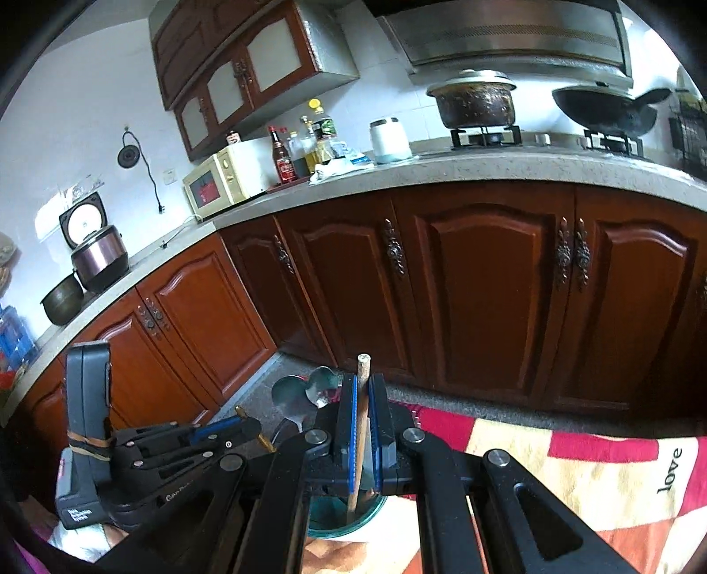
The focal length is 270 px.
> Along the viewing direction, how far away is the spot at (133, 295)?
The camera is 73.1 centimetres from the spot at (133, 295).
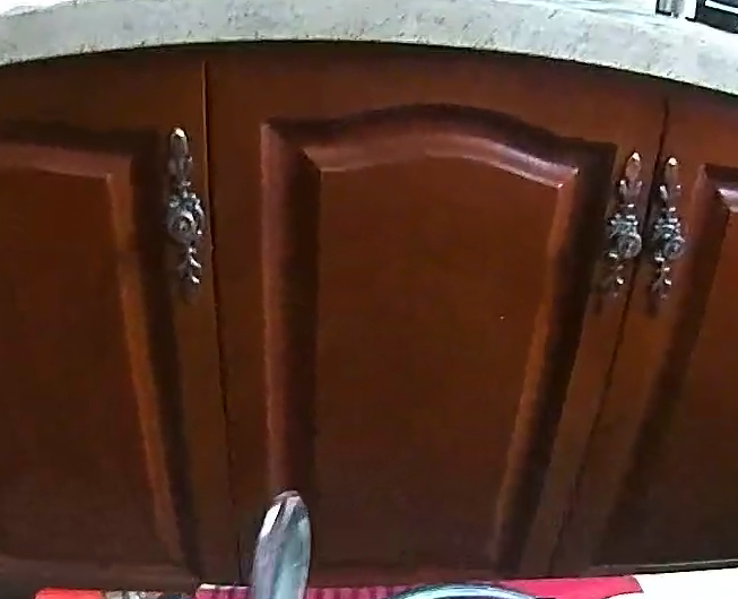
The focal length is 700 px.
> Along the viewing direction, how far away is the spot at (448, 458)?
The camera is 73.7 centimetres from the spot at (448, 458).
